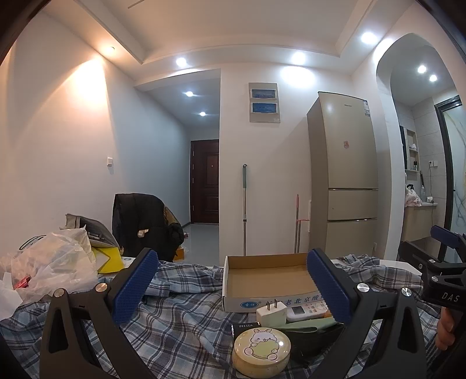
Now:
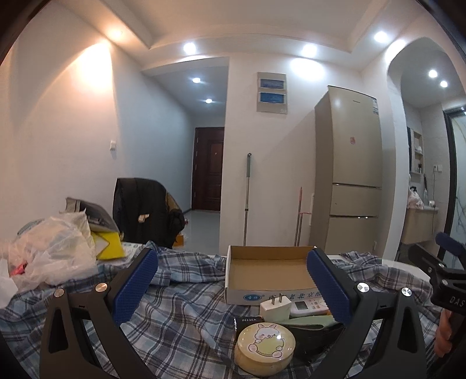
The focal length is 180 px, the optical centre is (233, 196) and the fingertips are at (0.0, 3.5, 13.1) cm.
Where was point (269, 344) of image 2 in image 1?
[265, 347]
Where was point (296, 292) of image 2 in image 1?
[293, 297]
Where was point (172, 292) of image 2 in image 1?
[171, 302]
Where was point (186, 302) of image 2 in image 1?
[185, 311]
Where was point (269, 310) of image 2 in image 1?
[265, 315]
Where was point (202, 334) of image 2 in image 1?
[201, 341]
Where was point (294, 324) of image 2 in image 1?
[290, 328]
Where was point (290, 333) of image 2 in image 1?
[286, 337]
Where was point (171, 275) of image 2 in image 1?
[170, 286]
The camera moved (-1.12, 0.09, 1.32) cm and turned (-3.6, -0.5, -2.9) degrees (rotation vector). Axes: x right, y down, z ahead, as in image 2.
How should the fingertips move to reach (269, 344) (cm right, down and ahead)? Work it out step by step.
In image 1: (265, 347)
Lens distortion: too large to triangulate
Estimated depth: about 14.5 cm
Right of the camera: about 4.0 cm
Down from the camera: about 16.4 cm
From the fingertips = (right, down, depth) - fingertips = (4.0, 16.4, 14.5) - (0.0, 3.5, 13.1) = (4.0, 12.9, 1.4) cm
Is that point where the fingertips would close? no
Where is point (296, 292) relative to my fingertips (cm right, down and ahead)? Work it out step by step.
In image 1: (293, 297)
Lens distortion: too large to triangulate
Estimated depth: about 27.5 cm
Right of the camera: about 11.4 cm
Down from the camera: about 17.2 cm
From the fingertips = (right, down, depth) - fingertips = (11.4, 17.2, 27.5) - (0.0, 3.5, 13.1) = (11.4, 13.7, 14.4) cm
Is that point where the fingertips would close? no
